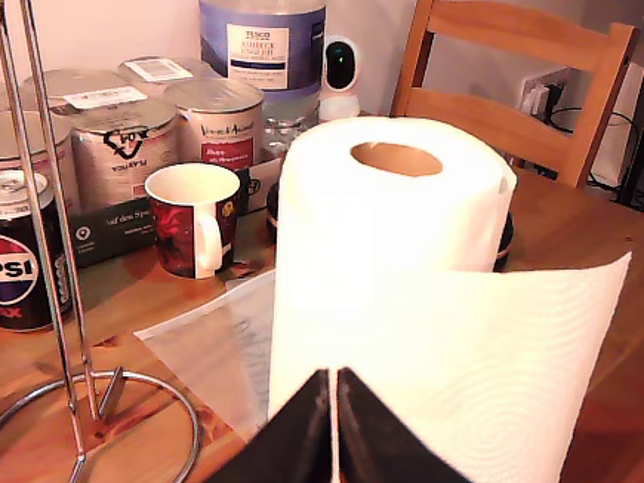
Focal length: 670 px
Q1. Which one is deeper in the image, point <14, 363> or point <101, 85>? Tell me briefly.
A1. The farther one is point <101, 85>.

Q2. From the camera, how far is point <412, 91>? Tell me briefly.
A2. Somewhere near 1040 mm.

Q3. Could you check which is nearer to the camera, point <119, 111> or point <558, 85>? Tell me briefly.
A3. That's point <119, 111>.

